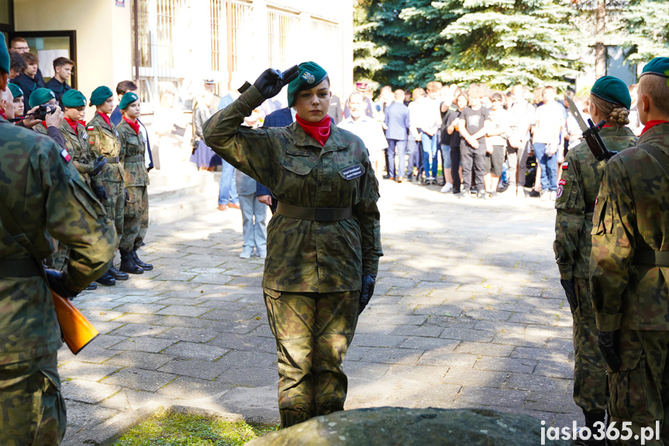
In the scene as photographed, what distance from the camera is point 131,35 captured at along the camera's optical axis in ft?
44.6

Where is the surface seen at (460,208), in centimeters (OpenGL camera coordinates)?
(243, 28, -1421)

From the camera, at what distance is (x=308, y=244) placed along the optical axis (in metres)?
4.06

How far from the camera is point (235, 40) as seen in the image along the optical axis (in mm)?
17781

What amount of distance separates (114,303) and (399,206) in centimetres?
769

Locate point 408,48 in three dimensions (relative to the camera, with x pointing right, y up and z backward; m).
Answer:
(3.12, 7.32, -31.05)

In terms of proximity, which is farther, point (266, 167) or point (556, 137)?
point (556, 137)

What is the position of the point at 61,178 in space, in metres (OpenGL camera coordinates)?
(-1.01, 0.16, -2.73)

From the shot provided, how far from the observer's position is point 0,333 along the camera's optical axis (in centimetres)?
264

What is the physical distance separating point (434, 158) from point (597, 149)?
44.3 feet

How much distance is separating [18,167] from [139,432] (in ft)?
7.85

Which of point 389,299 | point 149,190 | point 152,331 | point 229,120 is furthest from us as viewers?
point 149,190

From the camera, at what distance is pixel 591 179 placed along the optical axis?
14.7 feet

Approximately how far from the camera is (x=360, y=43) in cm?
3086

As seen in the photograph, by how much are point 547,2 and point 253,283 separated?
20.0 metres

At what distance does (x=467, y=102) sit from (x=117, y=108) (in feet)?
26.3

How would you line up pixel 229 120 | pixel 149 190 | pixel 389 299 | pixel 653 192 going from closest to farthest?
pixel 653 192 < pixel 229 120 < pixel 389 299 < pixel 149 190

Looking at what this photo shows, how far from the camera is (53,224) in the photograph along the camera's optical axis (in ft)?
8.93

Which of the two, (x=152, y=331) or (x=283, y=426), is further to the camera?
(x=152, y=331)

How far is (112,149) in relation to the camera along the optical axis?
27.3 ft

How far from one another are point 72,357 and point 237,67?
12.9 meters

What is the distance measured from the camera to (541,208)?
1413 cm

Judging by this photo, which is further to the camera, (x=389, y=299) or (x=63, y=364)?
(x=389, y=299)
